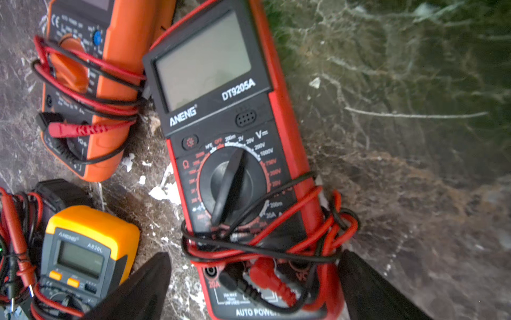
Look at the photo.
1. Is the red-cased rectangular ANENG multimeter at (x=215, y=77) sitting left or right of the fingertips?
Left.
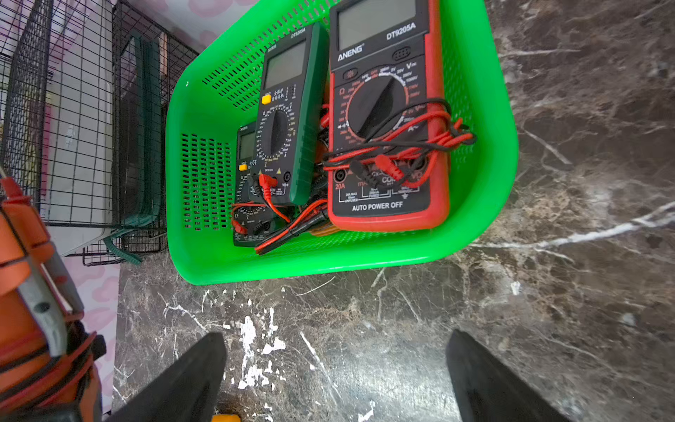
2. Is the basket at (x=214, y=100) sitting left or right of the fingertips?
Left.
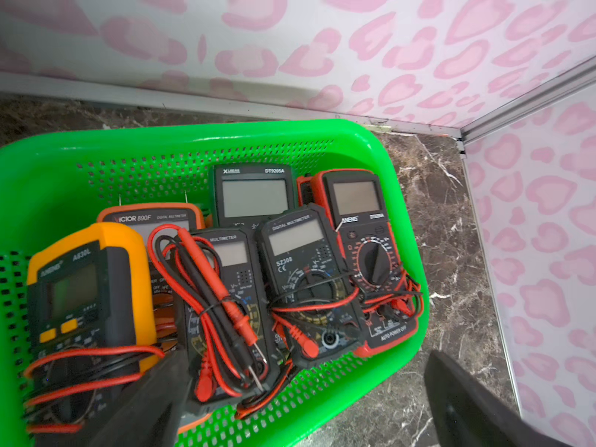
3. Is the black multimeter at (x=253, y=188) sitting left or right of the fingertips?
Left.
